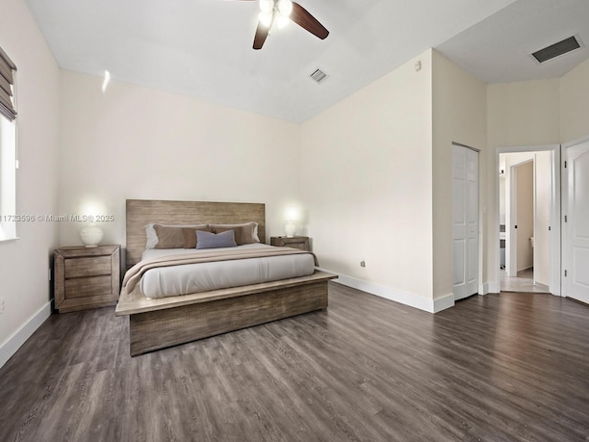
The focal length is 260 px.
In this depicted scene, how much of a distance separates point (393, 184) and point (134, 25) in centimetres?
354

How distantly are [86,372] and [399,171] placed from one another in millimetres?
3691

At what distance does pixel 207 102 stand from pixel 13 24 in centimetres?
243

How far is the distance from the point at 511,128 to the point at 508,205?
2003mm

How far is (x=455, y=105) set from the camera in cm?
330

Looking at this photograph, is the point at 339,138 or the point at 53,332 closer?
the point at 53,332

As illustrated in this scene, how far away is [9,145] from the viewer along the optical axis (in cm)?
220

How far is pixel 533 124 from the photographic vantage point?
146 inches

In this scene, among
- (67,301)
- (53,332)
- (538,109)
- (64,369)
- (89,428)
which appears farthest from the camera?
(538,109)

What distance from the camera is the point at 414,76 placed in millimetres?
3167

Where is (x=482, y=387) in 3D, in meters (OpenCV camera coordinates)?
(1.23, 1.08, 1.67)

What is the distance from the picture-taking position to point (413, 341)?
2317mm

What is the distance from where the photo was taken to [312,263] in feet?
10.1

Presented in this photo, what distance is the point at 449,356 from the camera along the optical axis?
2.05 metres

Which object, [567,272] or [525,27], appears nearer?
[525,27]

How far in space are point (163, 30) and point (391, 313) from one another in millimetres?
4111

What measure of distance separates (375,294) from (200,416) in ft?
9.18

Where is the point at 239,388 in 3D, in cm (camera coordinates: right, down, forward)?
(-36, 108, 169)

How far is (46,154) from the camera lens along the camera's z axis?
2977mm

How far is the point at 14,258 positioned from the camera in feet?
7.18

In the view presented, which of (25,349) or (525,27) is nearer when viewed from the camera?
(25,349)

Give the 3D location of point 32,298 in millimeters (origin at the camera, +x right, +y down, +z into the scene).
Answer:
(-2513, 736, 2525)

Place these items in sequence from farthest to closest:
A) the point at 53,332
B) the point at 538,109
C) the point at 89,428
the point at 538,109
the point at 53,332
the point at 89,428
